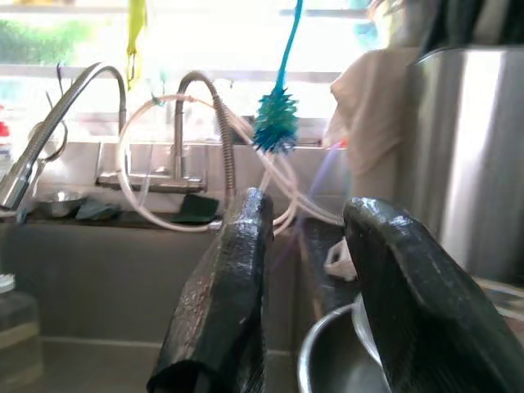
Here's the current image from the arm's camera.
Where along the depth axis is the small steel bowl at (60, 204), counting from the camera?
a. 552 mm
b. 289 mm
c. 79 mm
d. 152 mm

a.

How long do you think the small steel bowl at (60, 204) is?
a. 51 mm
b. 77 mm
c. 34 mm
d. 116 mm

b.

